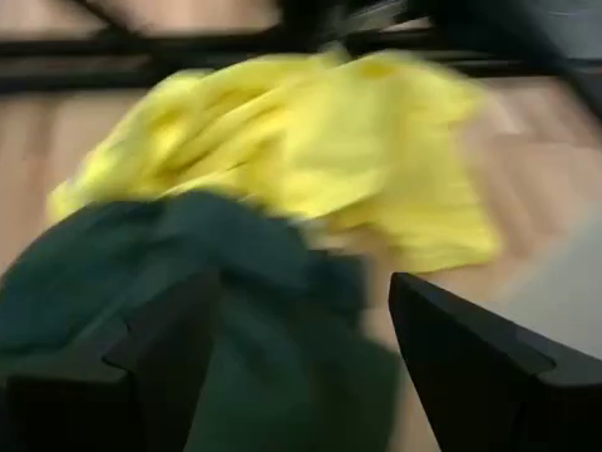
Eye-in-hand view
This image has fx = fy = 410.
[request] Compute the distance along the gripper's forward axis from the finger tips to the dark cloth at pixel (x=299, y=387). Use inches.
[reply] Still 4.2 inches.
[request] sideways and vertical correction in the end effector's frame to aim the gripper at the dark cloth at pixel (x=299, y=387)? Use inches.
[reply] It's 0.4 inches right and 5.0 inches down.
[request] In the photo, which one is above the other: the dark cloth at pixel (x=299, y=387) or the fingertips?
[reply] The fingertips appear above the dark cloth at pixel (x=299, y=387) in the photo.
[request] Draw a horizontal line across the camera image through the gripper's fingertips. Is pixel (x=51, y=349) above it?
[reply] No.
